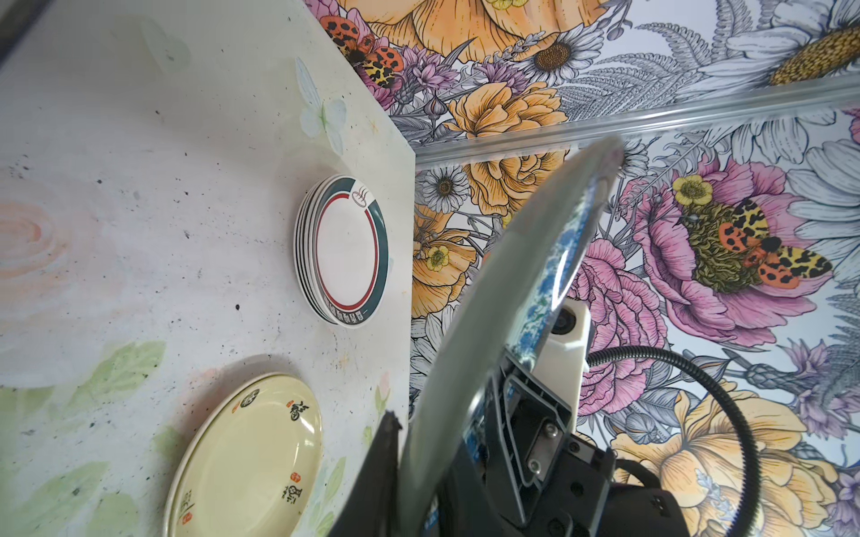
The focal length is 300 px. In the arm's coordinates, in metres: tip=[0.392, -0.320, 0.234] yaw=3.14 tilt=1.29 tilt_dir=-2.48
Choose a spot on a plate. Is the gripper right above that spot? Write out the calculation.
Plate: pixel (249, 466)
Where the gripper would land: (42, 382)
Gap right in the picture ≈ 0.138 m
Gap up in the picture ≈ -0.095 m
Picture right, in the arm's axes = (cos(yaw), sin(yaw)) = (cos(3.14), sin(3.14)) = (-1.000, 0.002)
Picture up, in the arm's axes = (-sin(yaw), cos(yaw)) = (-0.002, -1.000)
Move = gap right × picture right + gap up × picture up = 0.138 × (-1.000, 0.002) + (-0.095) × (-0.002, -1.000) = (-0.138, 0.095) m
New position = tip + move = (0.392, -0.320) + (-0.138, 0.095) = (0.254, -0.225) m
Distance to move = √((-0.138)² + 0.095²) = 0.168 m
Lined up (within 0.02 m)? 0.168 ≥ 0.02, so no
